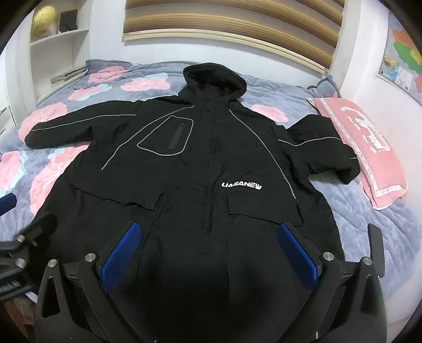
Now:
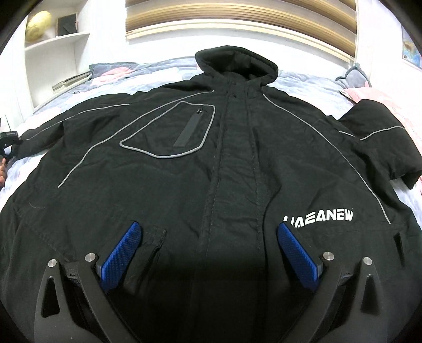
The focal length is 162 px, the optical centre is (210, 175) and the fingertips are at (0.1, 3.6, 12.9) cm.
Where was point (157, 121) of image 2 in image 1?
[157, 130]
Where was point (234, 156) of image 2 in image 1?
[200, 155]
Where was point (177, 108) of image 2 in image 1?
[169, 121]
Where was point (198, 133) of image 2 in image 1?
[181, 140]
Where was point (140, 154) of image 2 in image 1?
[150, 152]
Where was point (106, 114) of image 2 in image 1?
[121, 123]
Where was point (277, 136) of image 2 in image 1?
[229, 143]
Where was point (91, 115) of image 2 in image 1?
[110, 122]
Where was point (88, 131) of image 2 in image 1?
[112, 135]
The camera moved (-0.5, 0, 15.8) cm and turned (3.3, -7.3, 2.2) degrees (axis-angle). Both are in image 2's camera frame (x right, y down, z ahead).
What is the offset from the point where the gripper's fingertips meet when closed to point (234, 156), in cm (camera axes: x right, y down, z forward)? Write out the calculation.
Same point in image 1: (200, 155)
Lens distortion: small
With the camera's turn undone = (200, 155) rotated by (-3.3, 7.3, -2.2) degrees = (220, 164)
Disparity in x = 220 - 234 = -14 px
Pixels from centre = 220 - 210 = 10 px
Depth = (focal length * move right - pixels from centre * move ahead) / disparity = (162 * (-0.5) - 10 * 15.8) / (-14) = (-81 - 158) / (-14) = -239 / (-14) = 17.1 cm
Right of the camera = (x - centre x) * depth / focal length = (234 - 210) * 17.1 / 162 = 2.5 cm
Down from the camera = (y - centre y) * depth / focal length = (156 - 175) * 17.1 / 162 = -2.0 cm
From the fingertips = (right, down, depth) - fingertips = (2.5, -2.0, 17.1) - (0.1, 3.6, 12.9) = (2.4, -5.6, 4.2) cm
Would closing now pinch that exact spot? no
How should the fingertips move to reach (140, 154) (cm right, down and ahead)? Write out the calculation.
Same point in image 1: (150, 152)
Lens distortion: small
With the camera's turn undone = (150, 152) rotated by (-3.3, 7.3, -2.2) degrees = (172, 164)
Disparity in x = 172 - 140 = 32 px
Pixels from centre = 172 - 210 = -38 px
Depth = (focal length * move right - pixels from centre * move ahead) / disparity = (162 * (-0.5) - (-38) * 15.8) / 32 = (-81 - (-600.4)) / 32 = 519.4 / 32 = 16.2 cm
Right of the camera ≈ -7.6 cm
Down from the camera ≈ -2.3 cm
From the fingertips = (right, down, depth) - fingertips = (-7.6, -2.3, 16.2) - (0.1, 3.6, 12.9) = (-7.7, -5.9, 3.3) cm
Would closing now pinch that exact spot? no
